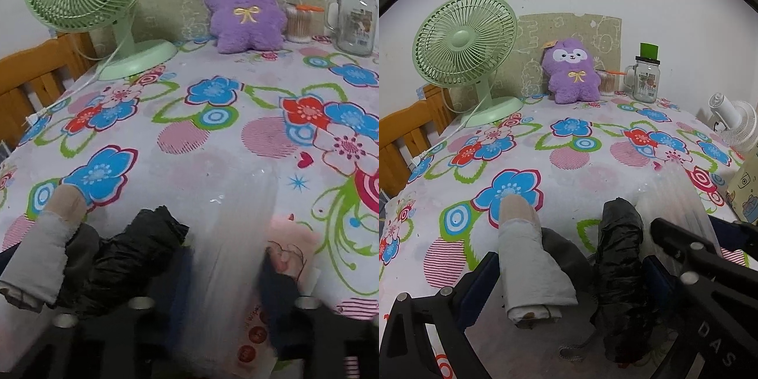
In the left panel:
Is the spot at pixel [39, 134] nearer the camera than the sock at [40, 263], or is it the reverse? the sock at [40, 263]
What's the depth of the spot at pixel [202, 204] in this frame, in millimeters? ~189 mm
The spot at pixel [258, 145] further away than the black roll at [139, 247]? yep
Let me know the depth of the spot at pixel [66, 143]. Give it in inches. ~11.7 in
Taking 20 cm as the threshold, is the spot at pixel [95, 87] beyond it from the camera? yep
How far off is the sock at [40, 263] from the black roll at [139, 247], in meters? ~0.060 m
